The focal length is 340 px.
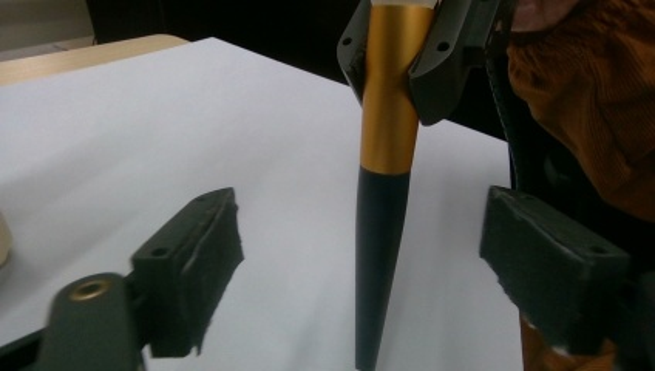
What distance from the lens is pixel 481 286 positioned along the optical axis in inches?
9.79

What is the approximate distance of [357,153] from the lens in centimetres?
36.3

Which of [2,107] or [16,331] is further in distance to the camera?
[2,107]

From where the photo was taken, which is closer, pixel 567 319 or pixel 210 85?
pixel 567 319

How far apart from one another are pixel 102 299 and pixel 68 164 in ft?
0.851

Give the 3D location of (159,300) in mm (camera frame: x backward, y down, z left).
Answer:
(-64, 22, 32)

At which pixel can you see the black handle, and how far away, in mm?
(379, 262), 115 mm

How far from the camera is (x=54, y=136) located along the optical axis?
0.278 meters

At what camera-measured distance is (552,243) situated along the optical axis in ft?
0.231

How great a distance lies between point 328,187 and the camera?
1.000ft

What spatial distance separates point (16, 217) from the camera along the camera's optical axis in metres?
0.210

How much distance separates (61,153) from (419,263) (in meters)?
0.294

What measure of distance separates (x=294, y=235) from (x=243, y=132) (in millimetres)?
148

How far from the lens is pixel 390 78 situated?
92 millimetres

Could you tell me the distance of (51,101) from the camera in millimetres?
317

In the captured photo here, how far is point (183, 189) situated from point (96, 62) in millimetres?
309

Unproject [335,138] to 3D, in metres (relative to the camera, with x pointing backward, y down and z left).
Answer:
(-0.379, -0.053, -0.009)

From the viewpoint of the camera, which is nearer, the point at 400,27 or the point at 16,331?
the point at 400,27
